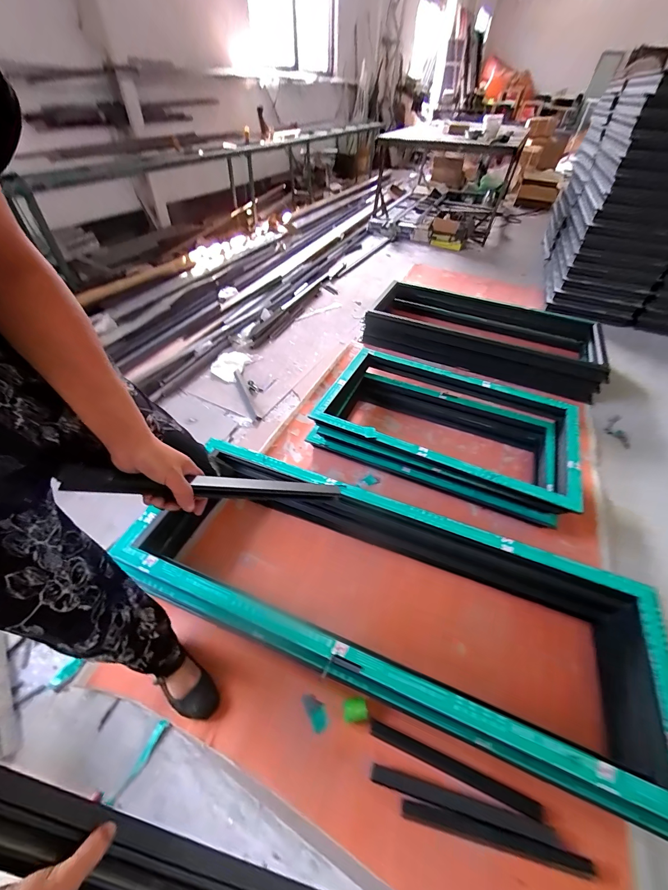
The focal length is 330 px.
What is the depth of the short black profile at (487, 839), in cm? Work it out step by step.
Opposite edges: (401, 805), (594, 869)
Actual size ≈ 42.8 cm
Size in pixels = sqrt((594 - 401)^2 + (869 - 805)^2) = 203 px
Distance from the camera = focal length * actual size / size in pixels = 330 * 42.8 / 203 = 69.6 cm
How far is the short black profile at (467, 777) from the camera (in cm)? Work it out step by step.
Opposite edges: (369, 724), (543, 814)
Actual size ≈ 45.7 cm
Size in pixels = sqrt((543 - 369)^2 + (814 - 724)^2) = 196 px
Distance from the camera = focal length * actual size / size in pixels = 330 * 45.7 / 196 = 76.9 cm
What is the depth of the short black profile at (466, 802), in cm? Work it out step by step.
Opposite edges: (371, 771), (559, 839)
Actual size ≈ 44.0 cm
Size in pixels = sqrt((559 - 371)^2 + (839 - 771)^2) = 200 px
Distance from the camera = focal length * actual size / size in pixels = 330 * 44.0 / 200 = 72.6 cm
